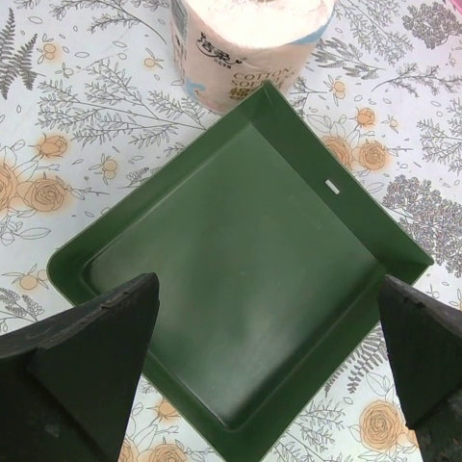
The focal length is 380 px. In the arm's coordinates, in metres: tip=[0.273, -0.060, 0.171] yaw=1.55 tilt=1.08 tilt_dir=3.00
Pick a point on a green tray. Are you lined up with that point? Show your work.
Green tray: pixel (270, 250)
Where the gripper would land if lowered vertically: (223, 295)
Gap right in the picture ≈ 0.039 m
Gap up in the picture ≈ 0.039 m
Picture right, in the arm's axes = (cos(yaw), sin(yaw)) = (cos(1.55), sin(1.55)) = (0.021, 1.000)
Picture up, in the arm's axes = (-sin(yaw), cos(yaw)) = (-1.000, 0.021)
Move = gap right × picture right + gap up × picture up = 0.039 × (0.021, 1.000) + 0.039 × (-1.000, 0.021) = (-0.038, 0.040) m
New position = tip + move = (0.273, -0.060) + (-0.038, 0.040) = (0.235, -0.020) m
Distance to move = √((-0.038)² + 0.040²) = 0.055 m
Lined up (within 0.02 m)? 0.055 ≥ 0.02, so no
